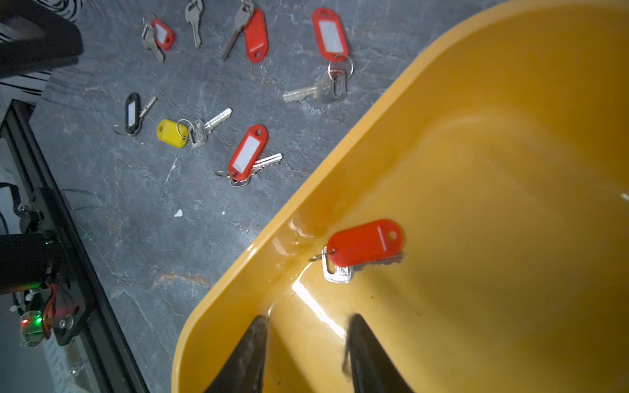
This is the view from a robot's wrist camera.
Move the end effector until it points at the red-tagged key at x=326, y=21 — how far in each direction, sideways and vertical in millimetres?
The move is 12 mm to the right and 124 mm up.
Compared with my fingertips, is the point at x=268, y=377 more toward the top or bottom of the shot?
The point at x=268, y=377 is closer to the bottom edge than the fingertips.
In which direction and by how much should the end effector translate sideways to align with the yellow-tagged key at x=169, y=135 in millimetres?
Best guess: 146 mm to the left.
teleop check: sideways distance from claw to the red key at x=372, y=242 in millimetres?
About 40 mm to the right, I think.
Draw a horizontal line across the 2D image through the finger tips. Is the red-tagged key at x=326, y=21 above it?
Yes.
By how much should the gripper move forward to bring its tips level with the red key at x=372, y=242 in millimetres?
52 mm.
